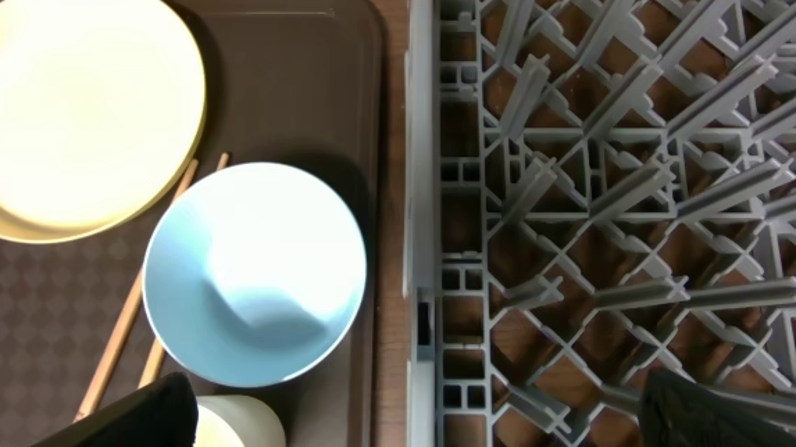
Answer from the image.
**Question:** Would a person facing the camera need to reach to their right to get the grey rack located at column 682, row 242?
**Answer:** no

**Question:** Which side edge, left or right, would the light blue bowl located at column 256, row 258 leave the frame through if it took the shortest horizontal path out?
**Answer:** left

**Question:** If you swept your gaze across the photo from one side edge to the other, which edge, left or right, should you start from to reach the grey rack located at column 682, row 242 as early as possible?
**Answer:** right

